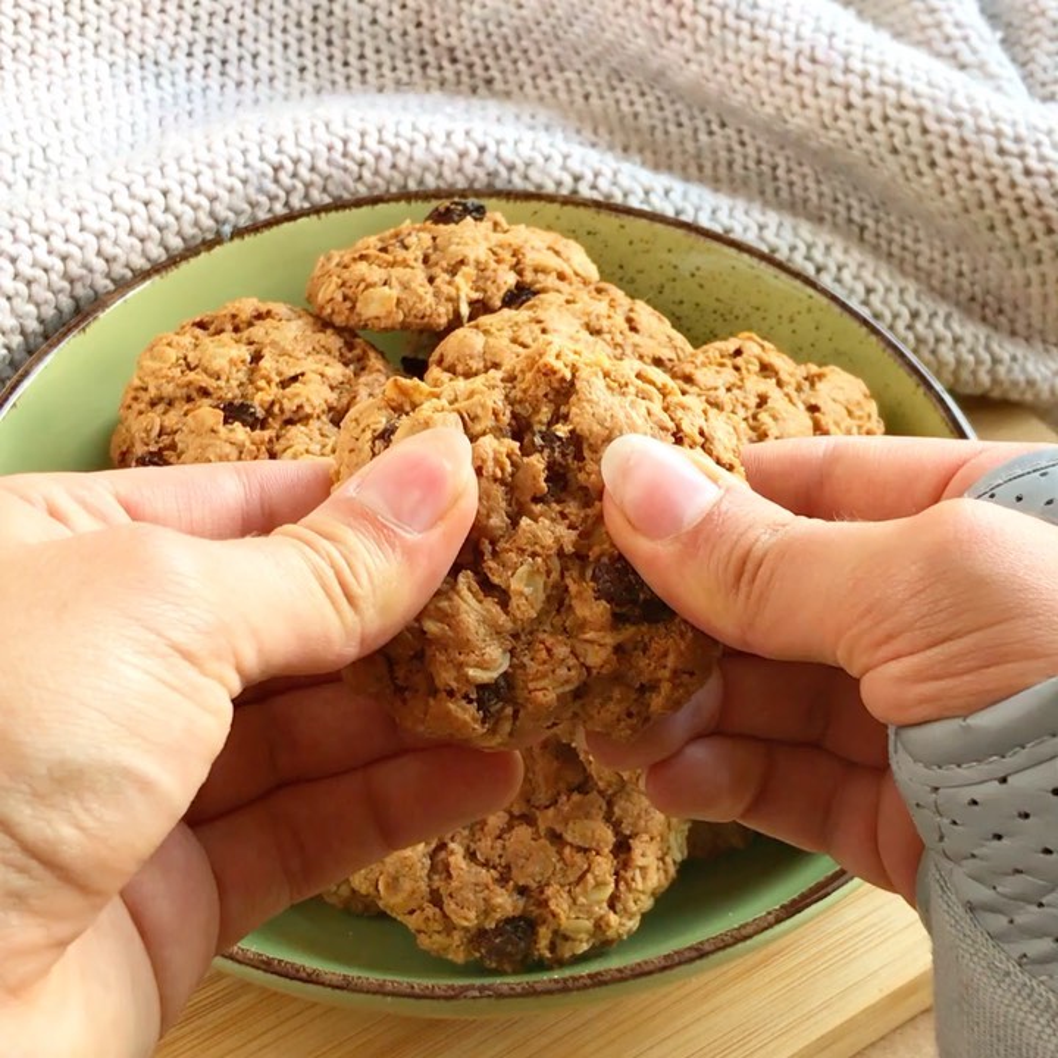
Camera distance of pixel x=919, y=127? I need it in metres. No need to be exact. Tell me briefly.
=> About 0.40 m from the camera.
Please compare pixel x=869, y=575 and pixel x=900, y=488 and say which is nearer to the camera. Tell me briefly.
=> Pixel x=869, y=575, by the look of it.
In three-dimensional space, how far apart are the raisin at x=626, y=592 and pixel x=494, y=620? I need it in metres. No need to be exact. Tell me briefly.
=> Best guess: 0.02 m.
